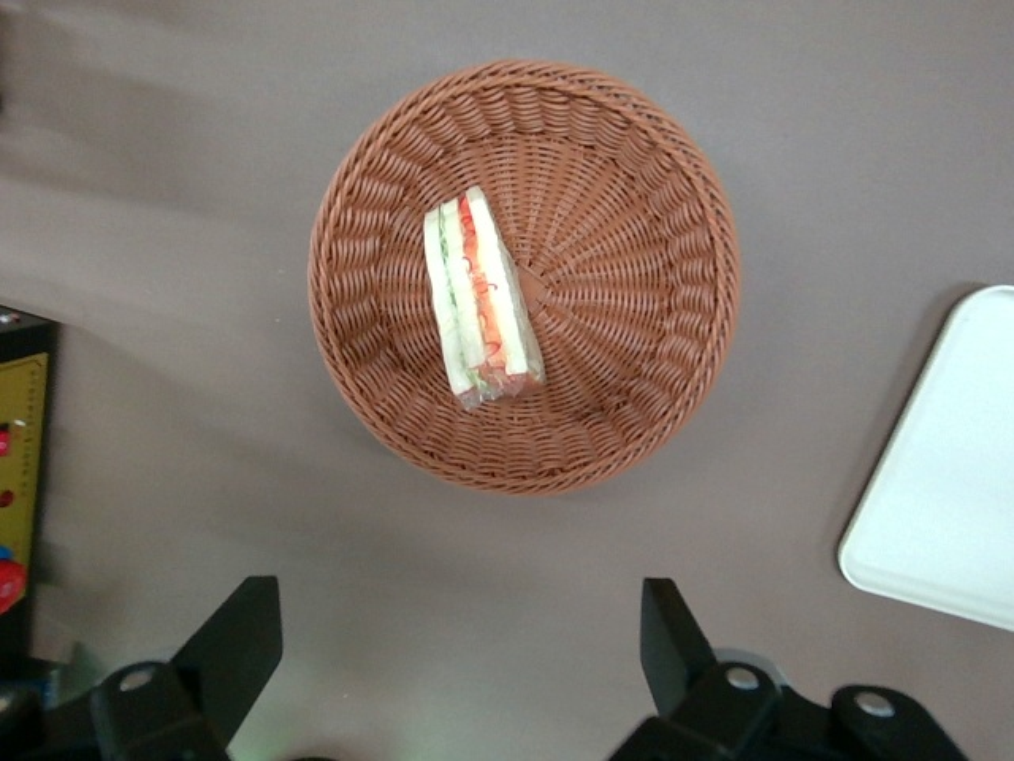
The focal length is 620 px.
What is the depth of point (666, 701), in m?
0.123
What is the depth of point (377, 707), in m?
0.579
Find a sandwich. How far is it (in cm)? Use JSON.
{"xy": [479, 303], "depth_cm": 37.7}
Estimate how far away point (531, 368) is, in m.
0.377
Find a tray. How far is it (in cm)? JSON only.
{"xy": [951, 478], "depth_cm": 49.7}
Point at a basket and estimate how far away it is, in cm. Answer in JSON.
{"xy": [634, 208], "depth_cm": 43.9}
